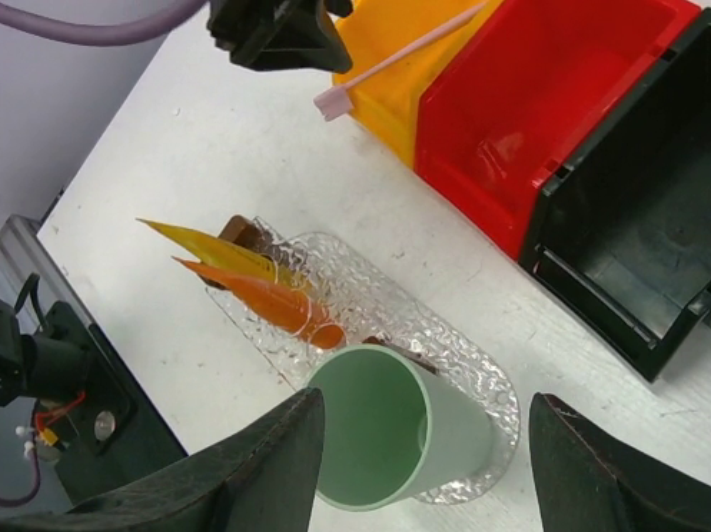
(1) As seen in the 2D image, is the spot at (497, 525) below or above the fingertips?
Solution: Below.
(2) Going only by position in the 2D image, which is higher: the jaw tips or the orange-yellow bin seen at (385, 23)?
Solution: The orange-yellow bin seen at (385, 23).
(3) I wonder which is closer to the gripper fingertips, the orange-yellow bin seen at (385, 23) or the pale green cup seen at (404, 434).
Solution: The pale green cup.
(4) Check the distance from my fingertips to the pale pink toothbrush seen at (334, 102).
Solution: 15 in.
